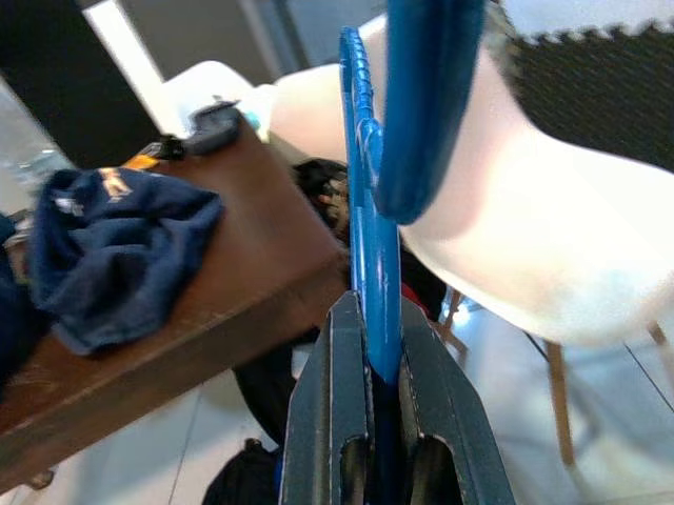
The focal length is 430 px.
Question: Tell me by how much pixel 665,285 is farther from the camera than pixel 439,447. No need to be exact.
Answer: Close to 55 centimeters.

Question: Order pixel 58,187 and pixel 659,392 by distance to the camera: which is closest?
Answer: Going with pixel 58,187.

Question: Depth of pixel 629,113 from the viewer? No need to be exact.
Answer: Approximately 85 centimeters.

Question: What depth would a depth sensor at the camera report for pixel 498,223? No need to be exact.
Answer: Maybe 79 centimeters.

Question: What's the camera depth reading for pixel 329,170? No need to be exact.
Answer: 82 centimeters or so.

